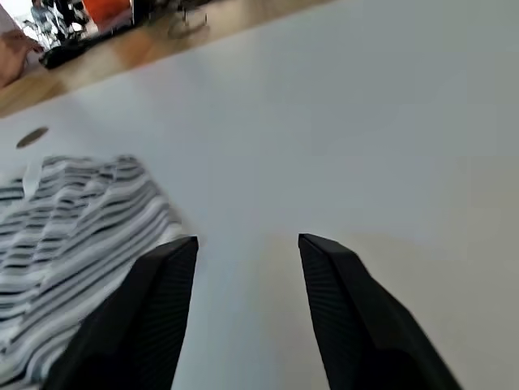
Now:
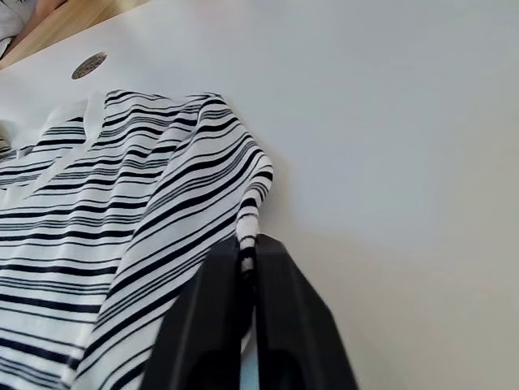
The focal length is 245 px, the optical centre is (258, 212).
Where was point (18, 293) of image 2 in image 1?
out of view
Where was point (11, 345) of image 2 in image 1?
out of view
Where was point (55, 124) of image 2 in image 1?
[3, 185]
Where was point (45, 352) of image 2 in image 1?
out of view
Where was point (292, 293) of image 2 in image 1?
on the gripper
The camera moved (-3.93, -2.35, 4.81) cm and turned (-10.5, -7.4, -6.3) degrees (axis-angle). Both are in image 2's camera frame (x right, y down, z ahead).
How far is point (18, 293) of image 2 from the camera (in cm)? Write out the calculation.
In image 1: out of view, so can't triangulate
Depth by eye ~ 13.7 cm
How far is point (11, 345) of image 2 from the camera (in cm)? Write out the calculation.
In image 1: out of view, so can't triangulate
Depth by eye ~ 12.4 cm
